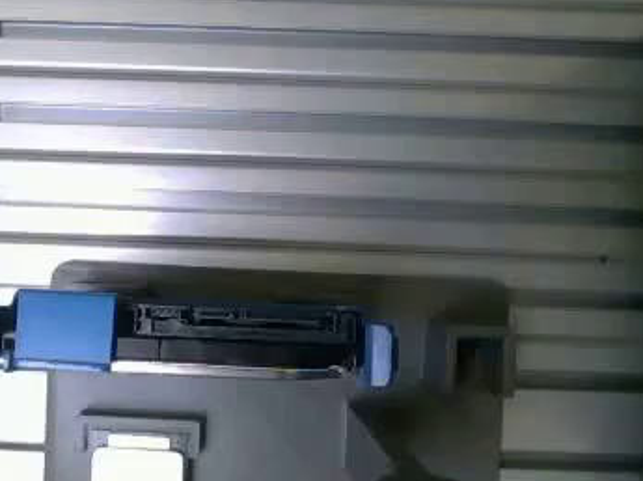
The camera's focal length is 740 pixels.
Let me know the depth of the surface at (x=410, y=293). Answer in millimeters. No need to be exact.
356 millimetres
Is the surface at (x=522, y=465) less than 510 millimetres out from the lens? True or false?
true
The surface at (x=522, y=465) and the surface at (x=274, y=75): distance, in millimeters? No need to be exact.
221 millimetres
